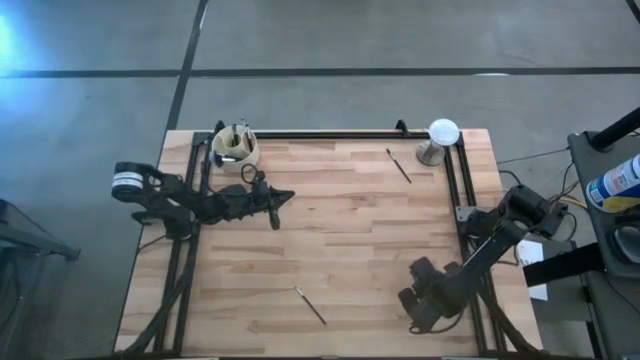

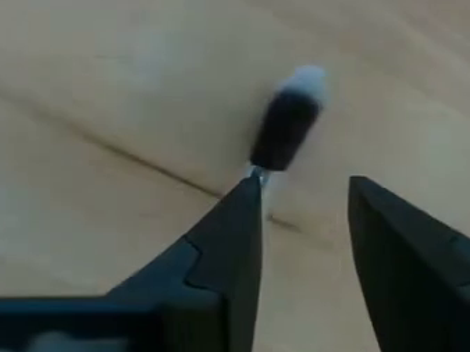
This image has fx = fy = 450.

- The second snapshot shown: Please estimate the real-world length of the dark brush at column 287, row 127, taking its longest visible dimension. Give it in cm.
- 3 centimeters
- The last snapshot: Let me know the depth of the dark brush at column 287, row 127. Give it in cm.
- 12 centimeters
